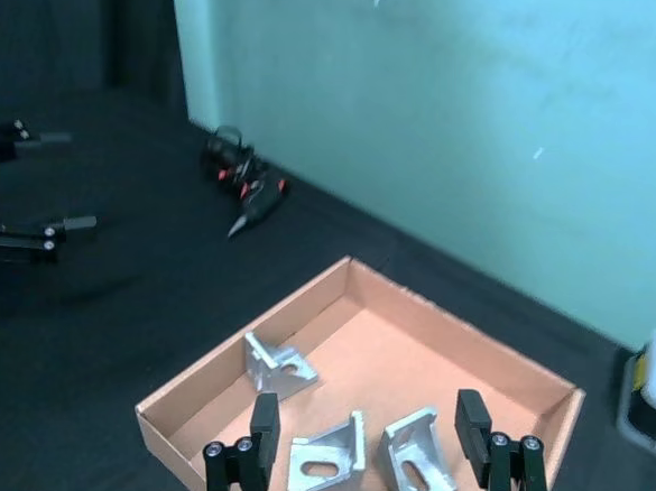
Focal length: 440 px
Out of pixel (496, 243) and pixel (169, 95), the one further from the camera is pixel (169, 95).
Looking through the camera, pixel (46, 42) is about 28.4 inches away.
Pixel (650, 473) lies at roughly 11.5 inches from the camera.
